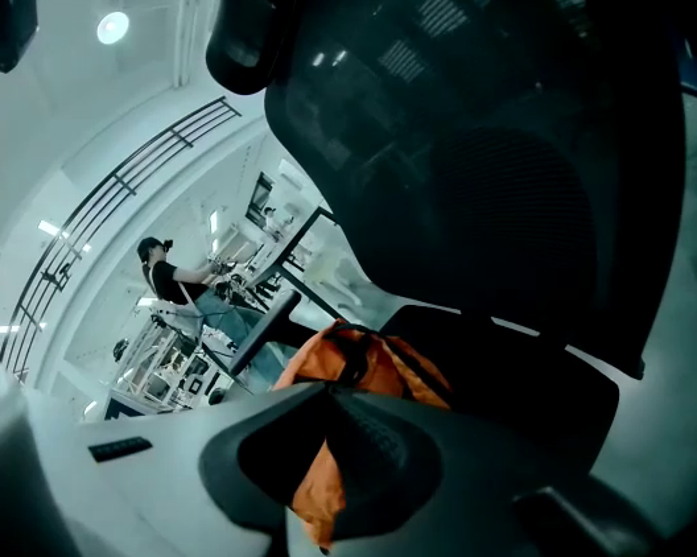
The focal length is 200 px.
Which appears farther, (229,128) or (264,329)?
(229,128)

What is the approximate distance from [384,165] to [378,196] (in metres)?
0.05

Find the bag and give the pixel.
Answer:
(371, 360)

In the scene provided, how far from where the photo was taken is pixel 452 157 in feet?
0.54

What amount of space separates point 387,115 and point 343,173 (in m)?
0.12

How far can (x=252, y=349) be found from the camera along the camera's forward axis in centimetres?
40.0

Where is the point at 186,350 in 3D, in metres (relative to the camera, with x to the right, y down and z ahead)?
(-2.408, 1.072, 2.320)

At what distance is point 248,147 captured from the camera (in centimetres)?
327.4

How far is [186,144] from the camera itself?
95.22 inches

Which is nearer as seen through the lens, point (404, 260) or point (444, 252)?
point (444, 252)

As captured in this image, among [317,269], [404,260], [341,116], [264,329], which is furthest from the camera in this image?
[317,269]

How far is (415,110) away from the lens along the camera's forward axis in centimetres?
15.7

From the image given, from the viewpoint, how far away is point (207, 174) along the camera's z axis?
2574 millimetres

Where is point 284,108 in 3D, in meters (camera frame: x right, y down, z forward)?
(-0.104, -0.299, 0.279)

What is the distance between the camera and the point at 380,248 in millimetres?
346

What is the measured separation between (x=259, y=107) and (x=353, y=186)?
4.35m

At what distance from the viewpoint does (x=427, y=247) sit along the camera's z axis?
0.878ft

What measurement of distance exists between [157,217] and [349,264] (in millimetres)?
2846
